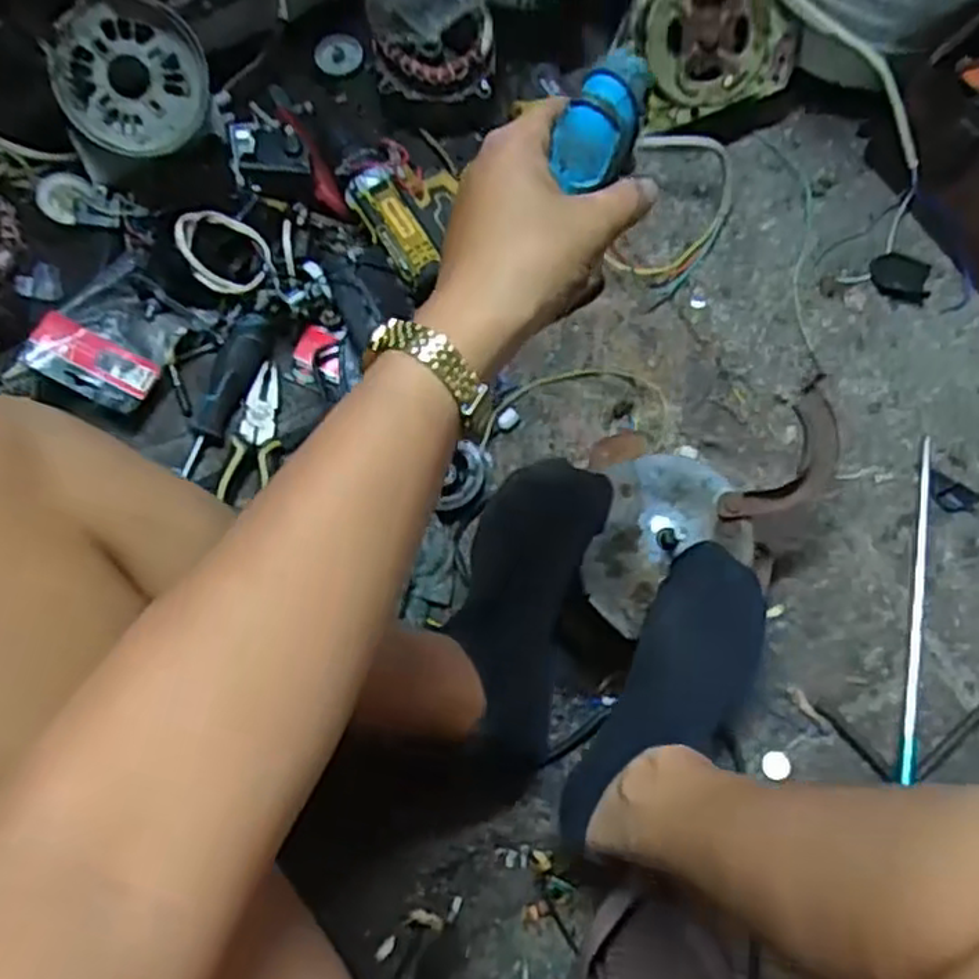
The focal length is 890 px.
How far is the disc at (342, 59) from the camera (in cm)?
84.5
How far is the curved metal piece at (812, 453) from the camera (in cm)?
63.0
